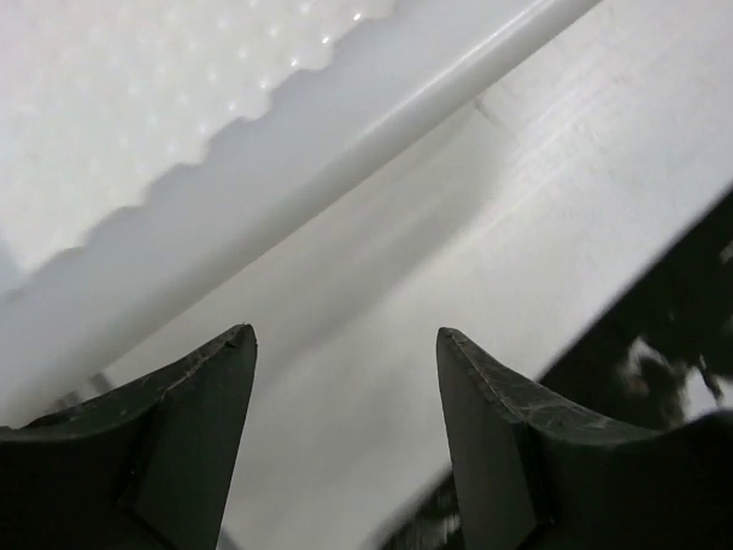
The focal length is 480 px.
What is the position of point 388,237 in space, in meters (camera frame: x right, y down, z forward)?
(0.010, -0.017, 0.215)

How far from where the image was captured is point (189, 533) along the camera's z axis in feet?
0.315

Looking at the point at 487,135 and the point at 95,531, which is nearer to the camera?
the point at 95,531

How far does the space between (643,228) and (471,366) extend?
0.141 meters

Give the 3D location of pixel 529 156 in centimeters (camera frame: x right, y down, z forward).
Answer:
(7.2, -5.2, 20.9)

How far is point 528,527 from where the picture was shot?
68 millimetres

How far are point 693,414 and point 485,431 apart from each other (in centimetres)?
15.9

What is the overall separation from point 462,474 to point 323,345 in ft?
0.373

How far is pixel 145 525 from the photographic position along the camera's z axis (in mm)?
77

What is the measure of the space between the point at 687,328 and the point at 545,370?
6.1 centimetres

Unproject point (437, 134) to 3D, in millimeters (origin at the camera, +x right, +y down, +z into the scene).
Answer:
(32, -63, 214)

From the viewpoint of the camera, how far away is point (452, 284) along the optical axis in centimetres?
21.1

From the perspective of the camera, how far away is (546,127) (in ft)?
0.685

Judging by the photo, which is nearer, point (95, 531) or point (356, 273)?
point (95, 531)

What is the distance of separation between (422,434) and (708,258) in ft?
0.469

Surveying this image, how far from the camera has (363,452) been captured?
0.213m

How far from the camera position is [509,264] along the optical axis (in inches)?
8.21

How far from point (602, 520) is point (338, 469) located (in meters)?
0.176

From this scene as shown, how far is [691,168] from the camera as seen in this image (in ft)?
0.661

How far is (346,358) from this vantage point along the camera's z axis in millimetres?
215
